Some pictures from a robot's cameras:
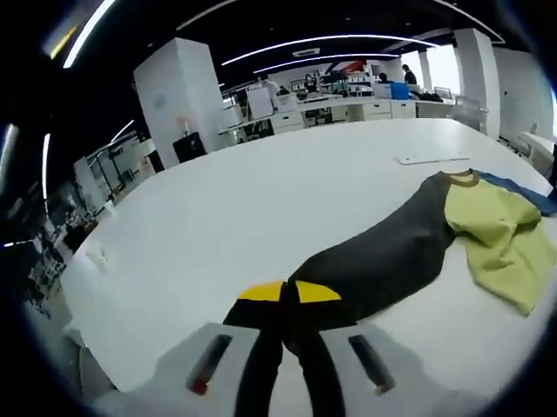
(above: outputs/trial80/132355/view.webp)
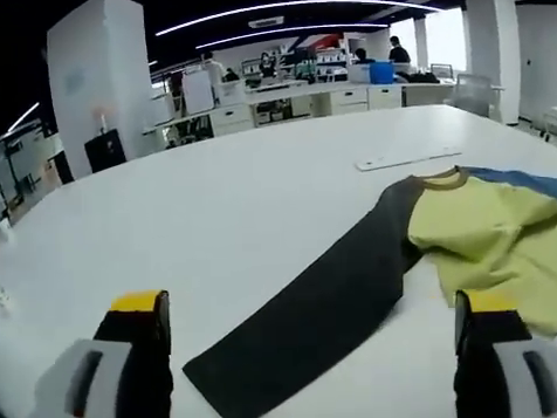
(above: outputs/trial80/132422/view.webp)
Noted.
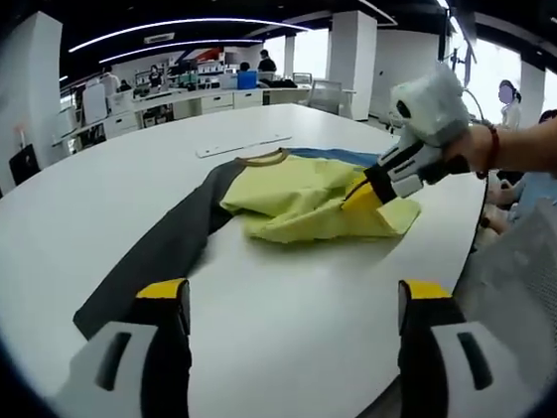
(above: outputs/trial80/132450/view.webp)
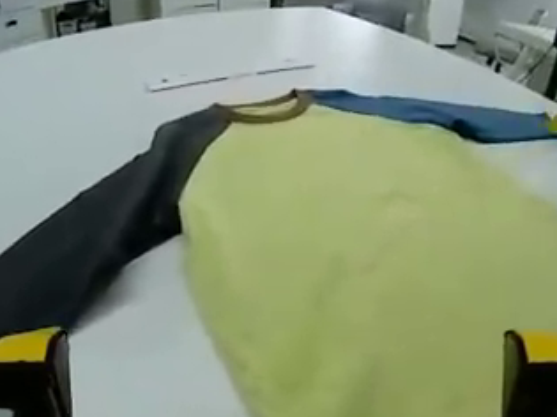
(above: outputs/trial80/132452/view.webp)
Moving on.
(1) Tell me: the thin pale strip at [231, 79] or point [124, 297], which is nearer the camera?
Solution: point [124, 297]
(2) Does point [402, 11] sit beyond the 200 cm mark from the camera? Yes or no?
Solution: yes
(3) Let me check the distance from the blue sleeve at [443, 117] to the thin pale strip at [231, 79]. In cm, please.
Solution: 32.6 cm
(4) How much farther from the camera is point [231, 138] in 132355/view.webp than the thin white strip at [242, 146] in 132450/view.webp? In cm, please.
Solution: 203.4 cm
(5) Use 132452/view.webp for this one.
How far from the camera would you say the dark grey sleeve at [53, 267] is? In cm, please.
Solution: 24.2 cm
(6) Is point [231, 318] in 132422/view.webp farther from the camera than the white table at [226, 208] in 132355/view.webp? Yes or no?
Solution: no
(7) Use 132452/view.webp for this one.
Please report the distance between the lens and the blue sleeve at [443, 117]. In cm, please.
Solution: 47.4 cm
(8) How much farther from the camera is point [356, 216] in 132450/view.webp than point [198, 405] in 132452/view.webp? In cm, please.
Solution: 7.9 cm
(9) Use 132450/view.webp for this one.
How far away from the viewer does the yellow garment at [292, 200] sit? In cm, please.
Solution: 31.1 cm
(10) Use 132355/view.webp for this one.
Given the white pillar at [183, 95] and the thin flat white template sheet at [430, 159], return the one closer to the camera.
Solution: the thin flat white template sheet
